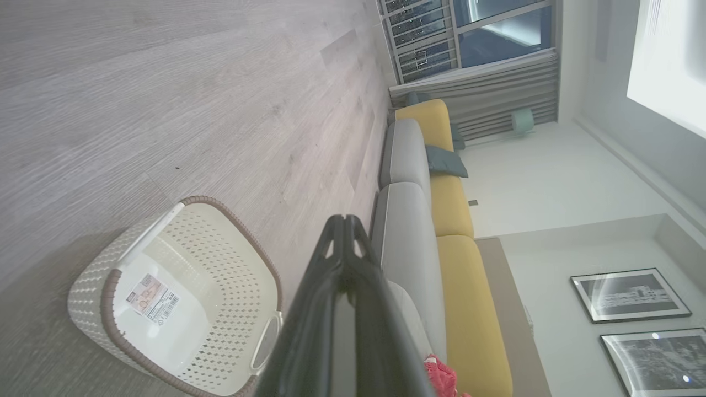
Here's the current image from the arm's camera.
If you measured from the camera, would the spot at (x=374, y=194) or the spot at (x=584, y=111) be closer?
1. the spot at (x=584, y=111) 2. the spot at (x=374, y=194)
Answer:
2
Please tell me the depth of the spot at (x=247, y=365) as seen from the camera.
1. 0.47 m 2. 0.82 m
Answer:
1
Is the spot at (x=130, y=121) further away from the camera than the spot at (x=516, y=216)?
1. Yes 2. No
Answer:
2
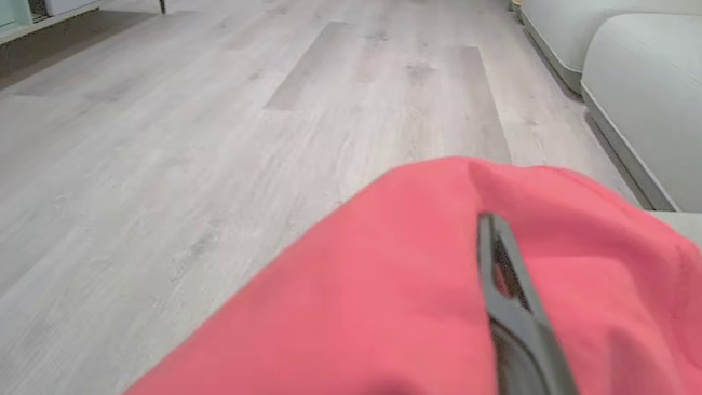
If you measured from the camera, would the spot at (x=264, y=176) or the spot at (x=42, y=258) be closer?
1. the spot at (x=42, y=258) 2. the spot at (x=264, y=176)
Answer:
1
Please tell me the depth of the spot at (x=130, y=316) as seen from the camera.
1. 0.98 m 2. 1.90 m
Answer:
1
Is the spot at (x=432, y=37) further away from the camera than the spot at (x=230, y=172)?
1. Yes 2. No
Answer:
1
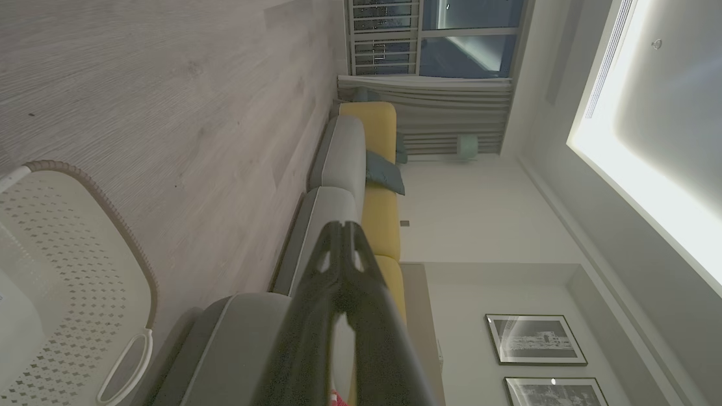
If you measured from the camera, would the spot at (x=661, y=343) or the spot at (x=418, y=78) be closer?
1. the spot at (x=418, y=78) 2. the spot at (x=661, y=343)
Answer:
2
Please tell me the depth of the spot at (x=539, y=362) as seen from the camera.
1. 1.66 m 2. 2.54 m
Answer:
2
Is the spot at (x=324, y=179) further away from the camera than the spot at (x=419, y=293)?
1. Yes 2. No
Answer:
2
